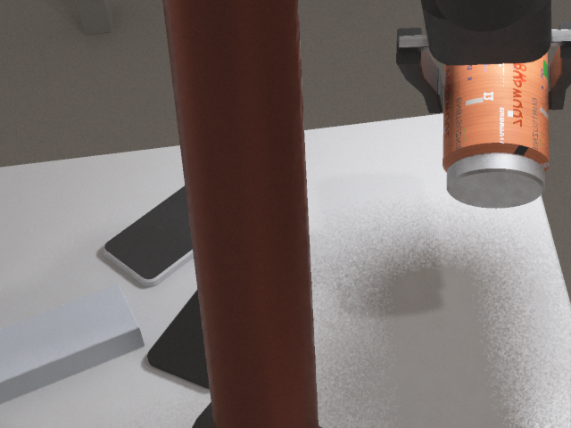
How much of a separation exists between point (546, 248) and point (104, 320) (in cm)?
37.5

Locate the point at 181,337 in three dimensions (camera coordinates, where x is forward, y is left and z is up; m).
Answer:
(1.099, 0.085, -0.101)

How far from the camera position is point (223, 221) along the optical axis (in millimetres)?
702

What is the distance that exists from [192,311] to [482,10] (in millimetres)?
425

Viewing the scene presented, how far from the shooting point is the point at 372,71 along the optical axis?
8.319ft

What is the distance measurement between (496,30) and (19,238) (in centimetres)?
54.6

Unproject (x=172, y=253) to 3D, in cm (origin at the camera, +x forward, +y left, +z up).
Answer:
(116.8, 9.8, -3.5)

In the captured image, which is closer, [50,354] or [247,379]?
[247,379]

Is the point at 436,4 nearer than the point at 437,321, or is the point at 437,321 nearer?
the point at 436,4

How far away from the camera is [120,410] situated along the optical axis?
3.486 feet

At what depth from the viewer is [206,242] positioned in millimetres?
720

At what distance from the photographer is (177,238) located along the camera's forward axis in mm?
1181

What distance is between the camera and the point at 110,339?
1.085m

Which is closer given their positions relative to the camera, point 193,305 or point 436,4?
point 436,4

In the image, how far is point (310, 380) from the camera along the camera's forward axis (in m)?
0.800

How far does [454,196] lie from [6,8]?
2036mm

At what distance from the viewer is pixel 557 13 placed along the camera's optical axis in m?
2.596
